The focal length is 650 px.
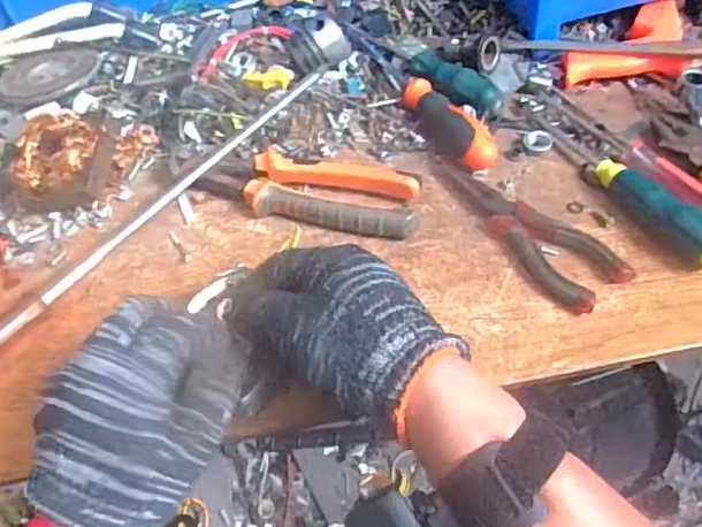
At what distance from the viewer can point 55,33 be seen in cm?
60.7

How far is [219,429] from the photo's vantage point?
13.46 inches

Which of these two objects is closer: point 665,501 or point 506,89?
point 506,89

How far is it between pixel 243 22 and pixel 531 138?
29.9 cm

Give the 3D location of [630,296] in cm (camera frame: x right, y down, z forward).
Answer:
(18.8, 2.2, 43.8)

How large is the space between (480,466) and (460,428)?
18 millimetres

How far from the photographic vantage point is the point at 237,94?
0.58m

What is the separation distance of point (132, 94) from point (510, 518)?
0.49 metres

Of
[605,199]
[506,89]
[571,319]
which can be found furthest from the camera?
[506,89]

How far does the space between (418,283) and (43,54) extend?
41.4cm

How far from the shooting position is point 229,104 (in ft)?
1.88

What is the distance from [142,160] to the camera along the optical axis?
1.787ft

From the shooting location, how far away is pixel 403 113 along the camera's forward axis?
55.2 cm

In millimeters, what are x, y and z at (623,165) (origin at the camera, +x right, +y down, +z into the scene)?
(202, -73, 483)

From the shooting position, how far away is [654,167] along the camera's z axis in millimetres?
477

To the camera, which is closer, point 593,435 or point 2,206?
point 2,206

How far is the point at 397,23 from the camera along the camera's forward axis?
62.3 centimetres

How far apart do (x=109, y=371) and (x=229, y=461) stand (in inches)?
34.34

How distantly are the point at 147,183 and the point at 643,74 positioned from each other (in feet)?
1.42

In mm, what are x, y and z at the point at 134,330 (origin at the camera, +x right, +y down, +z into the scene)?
(-112, 35, 335)

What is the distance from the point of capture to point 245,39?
61.2 cm

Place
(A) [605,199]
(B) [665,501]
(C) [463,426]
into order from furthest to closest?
(B) [665,501] > (A) [605,199] > (C) [463,426]

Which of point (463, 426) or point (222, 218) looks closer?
point (463, 426)
